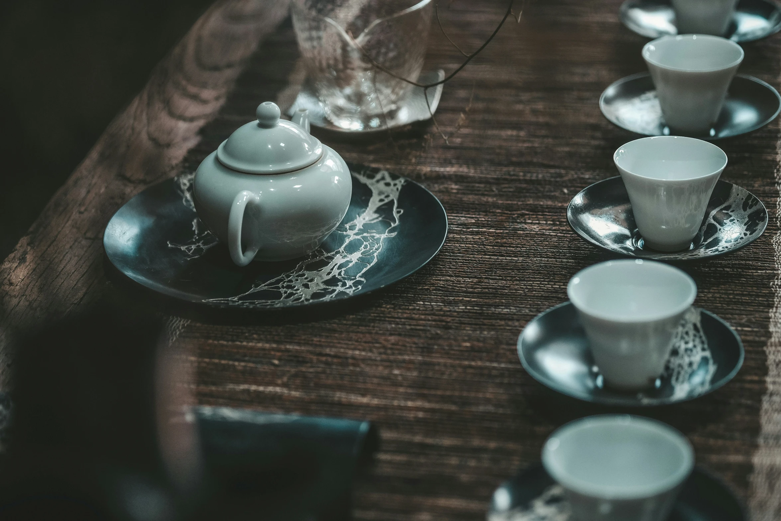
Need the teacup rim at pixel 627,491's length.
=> Somewhere around 5.8 cm.
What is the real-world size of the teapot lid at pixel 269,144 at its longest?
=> I'd put the teapot lid at pixel 269,144 at 5.7 cm.
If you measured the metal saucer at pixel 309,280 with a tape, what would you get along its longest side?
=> My estimate is 19.4 cm.
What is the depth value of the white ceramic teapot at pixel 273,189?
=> Approximately 62.1 cm.
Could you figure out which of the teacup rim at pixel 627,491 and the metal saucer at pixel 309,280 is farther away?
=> The metal saucer is further.
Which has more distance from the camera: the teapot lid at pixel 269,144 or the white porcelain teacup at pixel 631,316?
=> The teapot lid sits farther back.
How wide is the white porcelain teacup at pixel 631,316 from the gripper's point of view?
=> It's about 5.9 cm across.
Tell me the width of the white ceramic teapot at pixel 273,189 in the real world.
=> About 8.3 cm, judging by the image.
